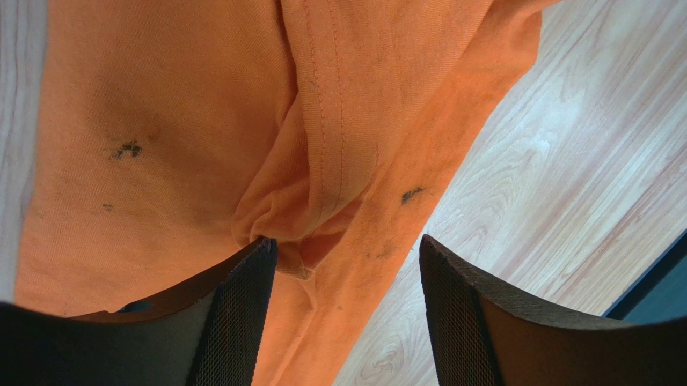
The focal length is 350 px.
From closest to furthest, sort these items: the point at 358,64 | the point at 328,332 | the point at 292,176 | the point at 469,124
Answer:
1. the point at 358,64
2. the point at 292,176
3. the point at 469,124
4. the point at 328,332

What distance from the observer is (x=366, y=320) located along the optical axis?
0.668 feet

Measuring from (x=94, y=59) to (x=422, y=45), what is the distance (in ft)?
0.35

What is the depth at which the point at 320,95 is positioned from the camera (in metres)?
0.11

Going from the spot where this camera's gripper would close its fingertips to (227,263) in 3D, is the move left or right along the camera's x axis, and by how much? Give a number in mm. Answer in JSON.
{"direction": "left", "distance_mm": 36}

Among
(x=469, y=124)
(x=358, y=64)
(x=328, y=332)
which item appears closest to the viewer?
(x=358, y=64)

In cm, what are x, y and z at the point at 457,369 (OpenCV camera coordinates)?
(3.0, 4.7, 9.4)

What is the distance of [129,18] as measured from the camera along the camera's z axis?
0.11 m

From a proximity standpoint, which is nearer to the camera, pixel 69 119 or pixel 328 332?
pixel 69 119

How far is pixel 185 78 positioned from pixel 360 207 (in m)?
0.09

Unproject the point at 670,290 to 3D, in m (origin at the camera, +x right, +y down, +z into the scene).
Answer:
(0.264, 0.077, 0.283)

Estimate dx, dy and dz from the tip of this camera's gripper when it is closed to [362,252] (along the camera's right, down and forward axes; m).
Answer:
(0.008, 0.010, 0.031)

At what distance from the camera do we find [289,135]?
0.425ft

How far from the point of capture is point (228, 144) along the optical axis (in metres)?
0.13

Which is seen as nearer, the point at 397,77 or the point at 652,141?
the point at 397,77

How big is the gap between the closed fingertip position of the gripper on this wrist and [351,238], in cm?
2.5

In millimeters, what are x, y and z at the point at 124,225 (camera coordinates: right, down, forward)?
(-87, 11, 134)

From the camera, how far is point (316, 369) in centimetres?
20.9

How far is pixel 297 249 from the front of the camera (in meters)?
0.16

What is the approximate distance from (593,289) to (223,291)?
281 mm

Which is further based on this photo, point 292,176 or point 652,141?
point 652,141

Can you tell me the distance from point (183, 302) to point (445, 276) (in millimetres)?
72

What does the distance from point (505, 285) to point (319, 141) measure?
0.231 feet

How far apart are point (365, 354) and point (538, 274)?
12.8 centimetres

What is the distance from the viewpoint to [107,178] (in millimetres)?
123

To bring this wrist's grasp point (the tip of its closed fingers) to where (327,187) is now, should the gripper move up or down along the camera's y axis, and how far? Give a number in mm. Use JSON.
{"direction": "up", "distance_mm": 22}

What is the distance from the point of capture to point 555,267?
0.23 metres
